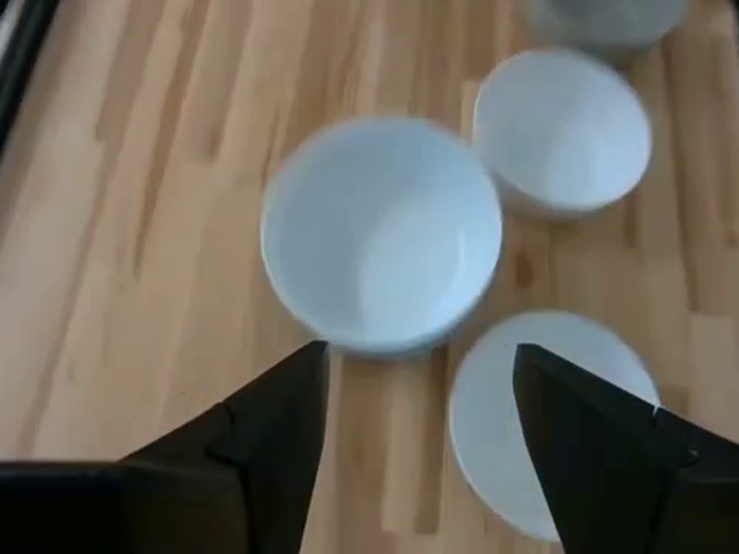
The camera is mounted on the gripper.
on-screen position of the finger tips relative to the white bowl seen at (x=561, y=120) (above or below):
below
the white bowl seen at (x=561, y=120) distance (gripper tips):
43.9 centimetres
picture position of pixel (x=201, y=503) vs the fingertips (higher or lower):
lower
